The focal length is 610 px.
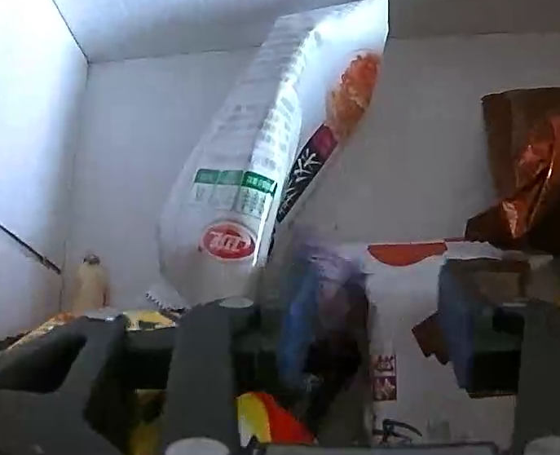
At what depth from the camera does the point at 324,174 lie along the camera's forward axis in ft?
0.768

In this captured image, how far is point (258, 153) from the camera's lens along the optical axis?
0.179m

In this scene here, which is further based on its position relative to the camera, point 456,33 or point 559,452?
point 456,33

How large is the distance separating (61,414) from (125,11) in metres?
0.202

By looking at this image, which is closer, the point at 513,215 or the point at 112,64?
the point at 513,215

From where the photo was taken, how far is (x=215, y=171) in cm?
18.7

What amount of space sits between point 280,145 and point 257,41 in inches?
3.57

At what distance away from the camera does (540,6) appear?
0.227 metres

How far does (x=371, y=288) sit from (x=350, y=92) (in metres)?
0.072

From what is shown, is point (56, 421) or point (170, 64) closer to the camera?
point (56, 421)

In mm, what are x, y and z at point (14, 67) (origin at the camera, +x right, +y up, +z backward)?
(-96, 52, -198)

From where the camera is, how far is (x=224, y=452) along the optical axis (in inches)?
2.55

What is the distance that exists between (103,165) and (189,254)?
8.8cm

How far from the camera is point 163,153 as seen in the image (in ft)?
0.813

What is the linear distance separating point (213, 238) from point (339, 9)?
3.47 inches

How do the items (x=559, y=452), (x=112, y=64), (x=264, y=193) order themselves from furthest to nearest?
(x=112, y=64) → (x=264, y=193) → (x=559, y=452)

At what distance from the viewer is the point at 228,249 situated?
0.174 meters

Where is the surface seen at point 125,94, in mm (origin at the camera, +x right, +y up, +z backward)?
(-69, 56, -260)

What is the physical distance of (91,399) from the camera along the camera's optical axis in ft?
0.256

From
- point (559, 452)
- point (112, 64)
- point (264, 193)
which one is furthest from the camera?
point (112, 64)

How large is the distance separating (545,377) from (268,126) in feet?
0.403

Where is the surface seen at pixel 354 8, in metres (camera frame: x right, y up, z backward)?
(0.024, 0.074, -0.198)

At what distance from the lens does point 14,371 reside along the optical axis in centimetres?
8.6
